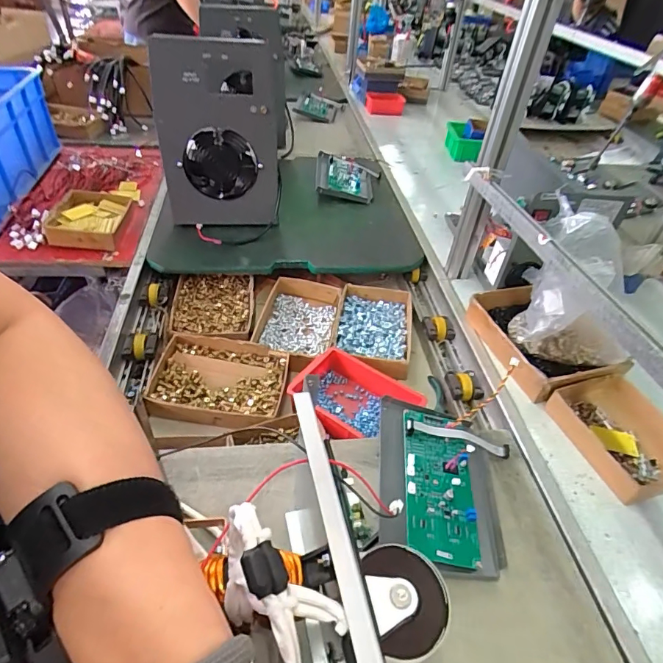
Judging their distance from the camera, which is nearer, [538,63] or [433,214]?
[538,63]

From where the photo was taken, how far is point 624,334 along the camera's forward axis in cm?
45.1

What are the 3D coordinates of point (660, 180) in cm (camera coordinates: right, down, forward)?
(107.3, -49.3, 144.3)

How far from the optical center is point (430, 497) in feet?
1.802

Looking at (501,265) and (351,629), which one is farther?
(501,265)

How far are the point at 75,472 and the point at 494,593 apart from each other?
1.570 feet

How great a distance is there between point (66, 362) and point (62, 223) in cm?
87.6

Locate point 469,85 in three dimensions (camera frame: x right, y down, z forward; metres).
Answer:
(0.657, -1.173, 2.109)

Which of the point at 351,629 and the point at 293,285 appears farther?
the point at 293,285

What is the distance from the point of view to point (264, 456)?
603 mm

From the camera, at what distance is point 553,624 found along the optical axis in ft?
1.575

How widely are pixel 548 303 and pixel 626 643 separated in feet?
1.417

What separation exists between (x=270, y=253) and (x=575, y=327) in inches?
24.56

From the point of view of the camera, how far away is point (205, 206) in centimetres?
98.0

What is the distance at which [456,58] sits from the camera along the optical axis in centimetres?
241.2

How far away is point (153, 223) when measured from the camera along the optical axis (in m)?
1.040

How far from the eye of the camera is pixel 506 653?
459mm

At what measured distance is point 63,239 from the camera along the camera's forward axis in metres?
0.923

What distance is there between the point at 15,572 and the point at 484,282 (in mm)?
915

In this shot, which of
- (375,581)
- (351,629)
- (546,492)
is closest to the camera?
(351,629)

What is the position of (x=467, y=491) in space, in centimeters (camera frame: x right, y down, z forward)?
(17.7, 20.8, 57.4)

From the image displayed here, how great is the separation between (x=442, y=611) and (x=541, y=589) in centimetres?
24.7

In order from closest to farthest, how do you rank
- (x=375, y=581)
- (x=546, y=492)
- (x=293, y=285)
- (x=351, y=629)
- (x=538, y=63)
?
(x=351, y=629)
(x=375, y=581)
(x=546, y=492)
(x=538, y=63)
(x=293, y=285)
